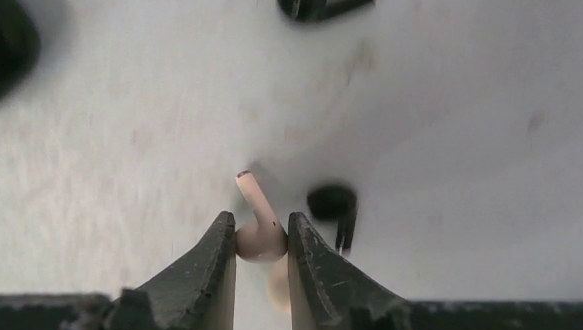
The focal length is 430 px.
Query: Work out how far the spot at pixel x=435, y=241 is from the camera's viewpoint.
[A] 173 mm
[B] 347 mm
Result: [A]
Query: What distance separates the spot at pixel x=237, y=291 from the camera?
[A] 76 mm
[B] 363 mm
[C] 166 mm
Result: [C]
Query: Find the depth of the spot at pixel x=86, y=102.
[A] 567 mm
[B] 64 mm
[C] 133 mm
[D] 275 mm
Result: [C]
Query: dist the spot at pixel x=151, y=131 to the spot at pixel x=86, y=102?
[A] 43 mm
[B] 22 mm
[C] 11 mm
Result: [B]
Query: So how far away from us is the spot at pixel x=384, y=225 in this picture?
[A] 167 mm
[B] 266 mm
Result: [A]
